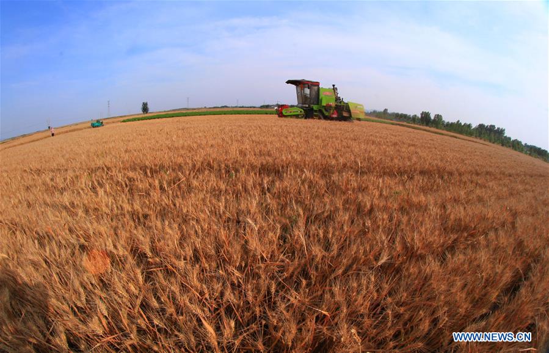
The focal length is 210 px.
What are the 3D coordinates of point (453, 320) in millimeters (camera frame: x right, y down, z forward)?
(745, 599, 893)

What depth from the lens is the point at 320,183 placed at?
2453 millimetres

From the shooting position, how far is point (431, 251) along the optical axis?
130cm

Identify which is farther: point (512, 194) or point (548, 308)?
point (512, 194)

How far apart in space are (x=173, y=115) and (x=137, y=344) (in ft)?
161

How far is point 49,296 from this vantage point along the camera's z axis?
2.91 ft

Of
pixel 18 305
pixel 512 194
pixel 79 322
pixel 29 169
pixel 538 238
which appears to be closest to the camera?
pixel 79 322

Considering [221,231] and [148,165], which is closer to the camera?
[221,231]

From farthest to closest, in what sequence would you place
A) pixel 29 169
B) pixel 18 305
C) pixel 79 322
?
1. pixel 29 169
2. pixel 18 305
3. pixel 79 322

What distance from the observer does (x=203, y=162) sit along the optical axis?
3.42 metres

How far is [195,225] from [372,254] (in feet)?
3.53

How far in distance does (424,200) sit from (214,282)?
204cm

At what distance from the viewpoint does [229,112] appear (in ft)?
141

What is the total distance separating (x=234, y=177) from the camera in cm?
272

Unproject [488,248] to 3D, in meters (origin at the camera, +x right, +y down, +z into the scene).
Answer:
(1.32, 0.45, 1.32)

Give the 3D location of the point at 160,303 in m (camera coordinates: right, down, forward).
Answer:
(-0.50, 0.56, 0.94)

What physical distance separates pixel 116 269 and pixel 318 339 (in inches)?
39.4

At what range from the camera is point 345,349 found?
2.59 feet

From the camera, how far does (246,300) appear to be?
970mm

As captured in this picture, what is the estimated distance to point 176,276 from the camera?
103 cm

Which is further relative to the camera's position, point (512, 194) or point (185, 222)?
point (512, 194)

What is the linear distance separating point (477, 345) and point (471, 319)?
10 centimetres

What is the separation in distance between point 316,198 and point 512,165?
8.38 meters
